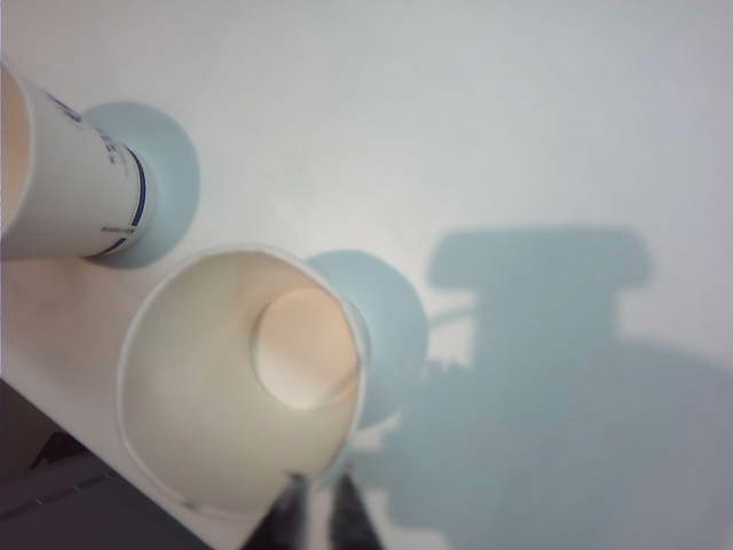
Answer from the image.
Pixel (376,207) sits 23.0 centimeters from the camera.
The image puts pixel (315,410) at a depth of 22.8 centimeters.
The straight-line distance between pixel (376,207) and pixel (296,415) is 9.7 centimeters.
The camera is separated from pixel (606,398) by 21.4 centimeters.
